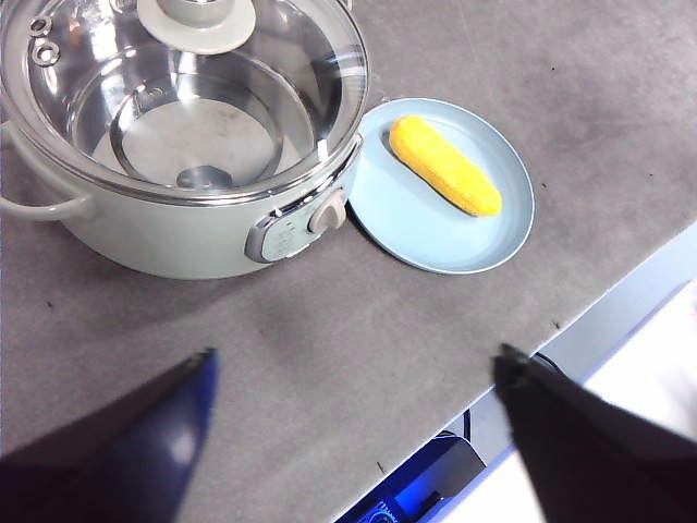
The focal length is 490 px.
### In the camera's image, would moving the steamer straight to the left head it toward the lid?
no

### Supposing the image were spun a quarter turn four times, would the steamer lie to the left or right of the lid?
left

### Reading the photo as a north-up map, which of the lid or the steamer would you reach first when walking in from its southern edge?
the steamer

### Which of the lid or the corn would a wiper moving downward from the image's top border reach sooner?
the lid

